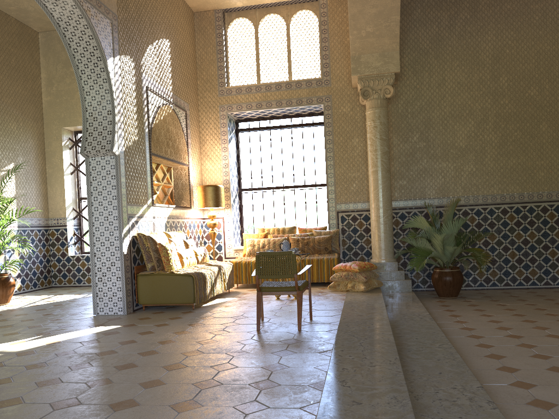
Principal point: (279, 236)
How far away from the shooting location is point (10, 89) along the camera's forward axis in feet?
45.0

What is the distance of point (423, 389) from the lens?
5.03 meters

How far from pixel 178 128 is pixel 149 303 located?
5.02 metres

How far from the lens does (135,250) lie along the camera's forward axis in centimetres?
995

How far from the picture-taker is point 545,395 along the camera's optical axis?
5.21 metres

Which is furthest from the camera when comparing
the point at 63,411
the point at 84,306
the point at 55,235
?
the point at 55,235

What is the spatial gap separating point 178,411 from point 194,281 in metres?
5.36

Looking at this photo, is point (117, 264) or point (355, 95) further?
point (355, 95)

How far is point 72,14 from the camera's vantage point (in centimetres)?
845

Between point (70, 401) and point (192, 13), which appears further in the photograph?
point (192, 13)

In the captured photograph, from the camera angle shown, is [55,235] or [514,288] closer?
[514,288]

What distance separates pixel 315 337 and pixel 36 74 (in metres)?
13.0

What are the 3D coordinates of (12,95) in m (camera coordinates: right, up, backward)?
(-7.63, 4.04, -13.82)

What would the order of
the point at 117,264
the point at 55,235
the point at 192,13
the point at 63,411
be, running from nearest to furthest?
the point at 63,411 < the point at 117,264 < the point at 192,13 < the point at 55,235

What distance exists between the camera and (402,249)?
43.8ft

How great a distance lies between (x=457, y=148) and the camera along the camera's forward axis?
13.0 meters

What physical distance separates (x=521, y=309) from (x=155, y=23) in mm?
10399

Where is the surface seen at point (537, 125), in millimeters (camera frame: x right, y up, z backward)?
(6774, 2904, -12668)

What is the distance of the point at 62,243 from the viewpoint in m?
15.1

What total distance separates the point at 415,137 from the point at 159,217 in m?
7.17

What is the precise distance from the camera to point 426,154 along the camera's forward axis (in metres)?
13.2

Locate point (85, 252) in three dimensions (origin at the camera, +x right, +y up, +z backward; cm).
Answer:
(-626, -51, -1563)

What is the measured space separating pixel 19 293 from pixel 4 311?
3466 millimetres
